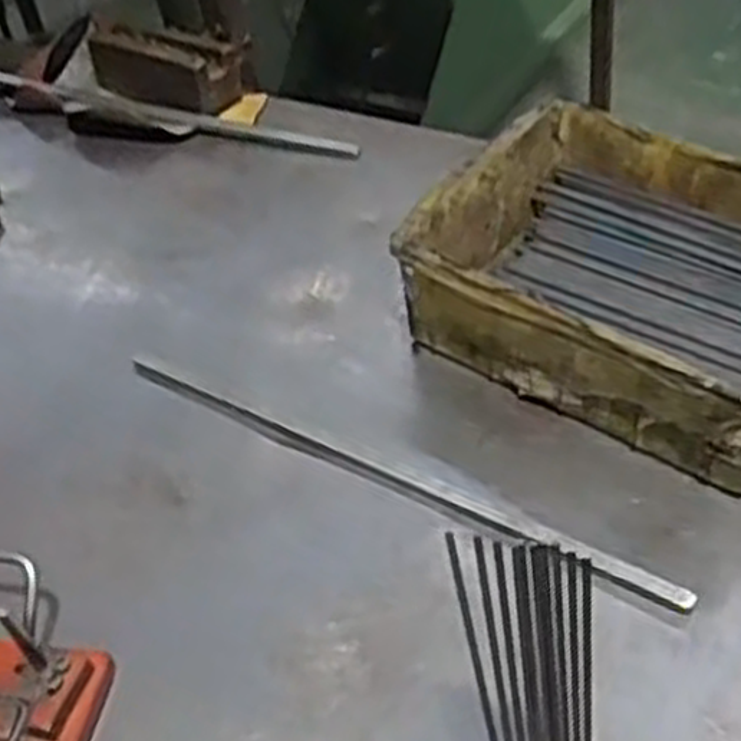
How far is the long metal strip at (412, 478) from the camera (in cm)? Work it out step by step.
Opposite edges: (131, 361), (692, 610)
True size ≈ 33.4 cm
Size in the image = sqrt((692 - 131)^2 + (610 - 361)^2) = 614 px
Focal length ≈ 1130 px
Distance from the camera = focal length * true size / size in the image = 1130 * 33.4 / 614 = 61.5 cm
